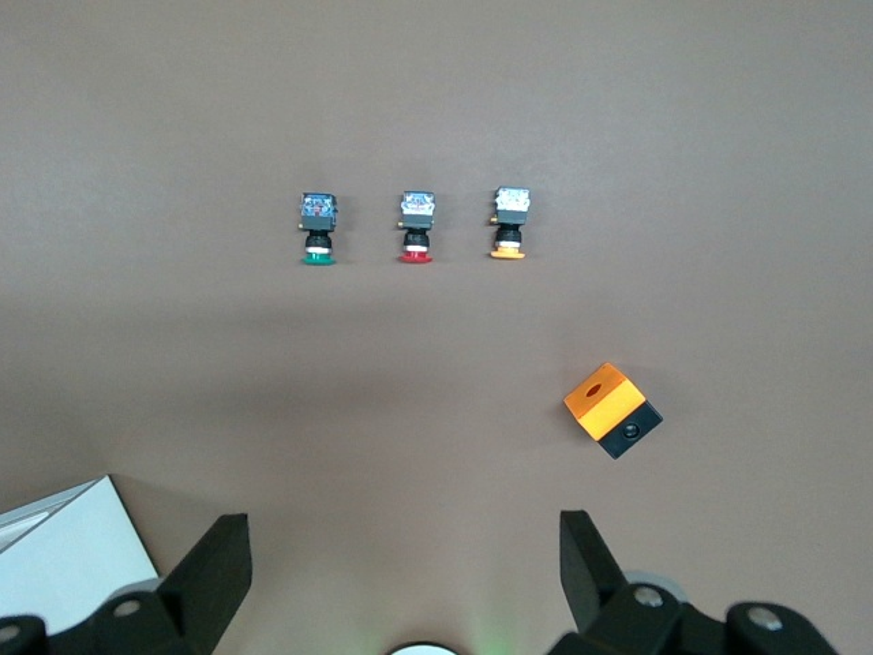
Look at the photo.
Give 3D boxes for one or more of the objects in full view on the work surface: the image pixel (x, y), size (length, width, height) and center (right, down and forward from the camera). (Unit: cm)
- orange and black block: [607, 405], [7.4, 7.1, 7.5], [20.0, 9.0, 61.3] cm
- orange and black block: [512, 202], [7.5, 3.8, 2.9], [8.2, -11.7, 59.7] cm

